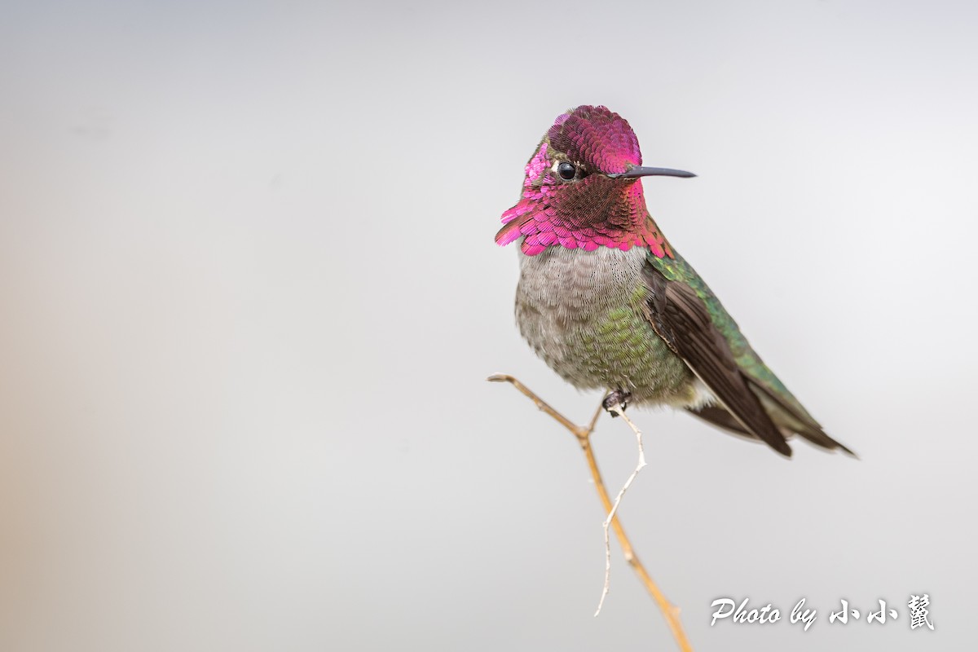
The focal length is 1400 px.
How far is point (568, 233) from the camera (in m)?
0.25
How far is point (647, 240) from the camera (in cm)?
26.1
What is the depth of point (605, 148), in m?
0.24
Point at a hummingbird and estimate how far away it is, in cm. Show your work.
Position in the image: (631, 290)
Edges: (531, 158), (783, 455)
Apparent size = √((783 − 531)² + (455 − 158)²) = 390 px
Physical size ≈ 7.3 cm
Depth = focal length × physical size / apparent size = 1400 × 7.3 / 390 = 26.2 cm
